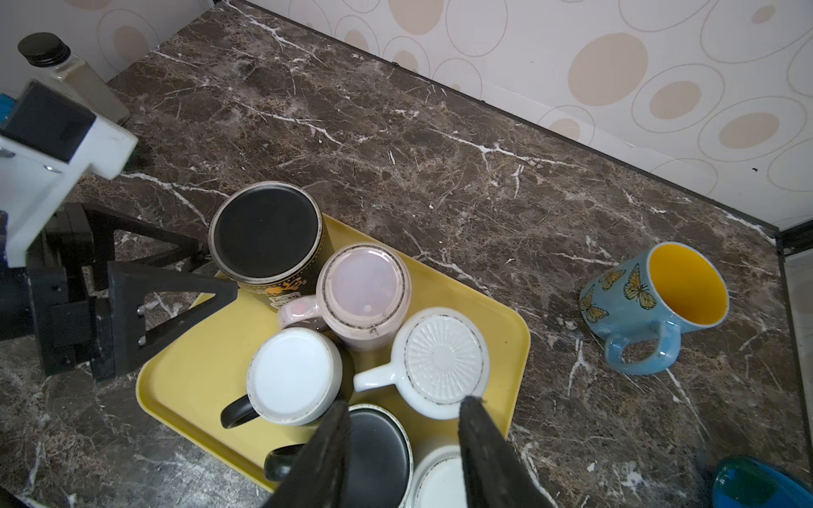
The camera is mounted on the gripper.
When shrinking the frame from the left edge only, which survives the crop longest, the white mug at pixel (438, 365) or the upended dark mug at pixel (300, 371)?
the white mug
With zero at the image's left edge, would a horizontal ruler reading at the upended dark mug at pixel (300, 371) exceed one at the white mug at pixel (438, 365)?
no
